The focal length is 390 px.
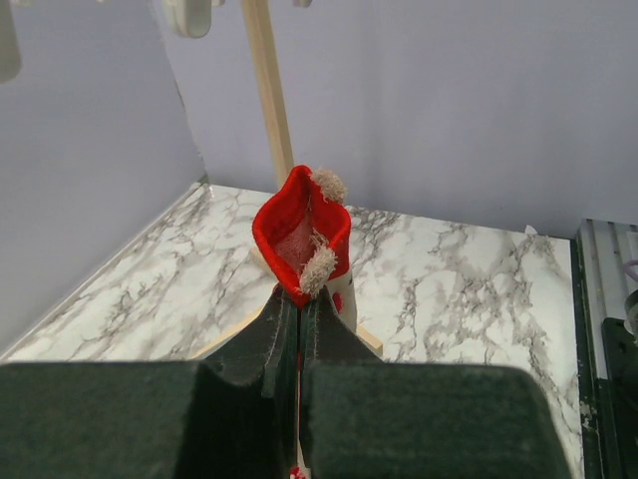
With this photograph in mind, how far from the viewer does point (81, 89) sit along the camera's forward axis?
0.590 meters

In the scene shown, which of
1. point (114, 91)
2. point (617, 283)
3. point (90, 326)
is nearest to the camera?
point (617, 283)

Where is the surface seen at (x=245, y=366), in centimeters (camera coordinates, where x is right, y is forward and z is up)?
(-1.4, 7.0, -2.2)

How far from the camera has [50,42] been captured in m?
0.538

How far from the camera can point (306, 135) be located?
72.5cm

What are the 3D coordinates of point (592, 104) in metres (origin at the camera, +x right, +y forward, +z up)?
(0.361, 0.516, 0.187)

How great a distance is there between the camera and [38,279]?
584mm

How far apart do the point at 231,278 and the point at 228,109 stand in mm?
348

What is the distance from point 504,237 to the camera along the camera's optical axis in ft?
2.058

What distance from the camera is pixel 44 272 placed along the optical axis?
1.936ft

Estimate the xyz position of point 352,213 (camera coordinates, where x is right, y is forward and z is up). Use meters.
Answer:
(0.055, 0.717, 0.057)

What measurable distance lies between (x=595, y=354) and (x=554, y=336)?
0.045m

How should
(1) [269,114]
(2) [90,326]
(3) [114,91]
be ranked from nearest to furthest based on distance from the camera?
(1) [269,114] → (2) [90,326] → (3) [114,91]

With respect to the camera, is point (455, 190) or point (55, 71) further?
point (455, 190)

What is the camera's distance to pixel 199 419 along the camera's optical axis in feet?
0.130

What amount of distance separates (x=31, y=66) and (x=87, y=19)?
119 mm

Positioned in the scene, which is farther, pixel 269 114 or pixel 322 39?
pixel 322 39

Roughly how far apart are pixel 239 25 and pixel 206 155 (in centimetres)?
30.3

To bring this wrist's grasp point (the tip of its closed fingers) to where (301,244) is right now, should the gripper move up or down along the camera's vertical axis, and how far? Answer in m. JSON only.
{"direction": "up", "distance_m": 0.019}

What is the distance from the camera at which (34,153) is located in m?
0.545

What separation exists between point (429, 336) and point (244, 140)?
529 mm

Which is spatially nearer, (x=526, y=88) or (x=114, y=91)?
(x=526, y=88)

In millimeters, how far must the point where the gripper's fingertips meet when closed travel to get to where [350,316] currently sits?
60

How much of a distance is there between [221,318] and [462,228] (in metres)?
0.413

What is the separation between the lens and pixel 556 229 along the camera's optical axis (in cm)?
65.3

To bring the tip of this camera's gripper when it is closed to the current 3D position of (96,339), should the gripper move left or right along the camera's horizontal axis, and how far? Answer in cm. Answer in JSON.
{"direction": "left", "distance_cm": 31.4}

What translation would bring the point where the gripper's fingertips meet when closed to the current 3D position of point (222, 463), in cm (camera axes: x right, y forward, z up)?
(-0.6, -10.1, -0.8)
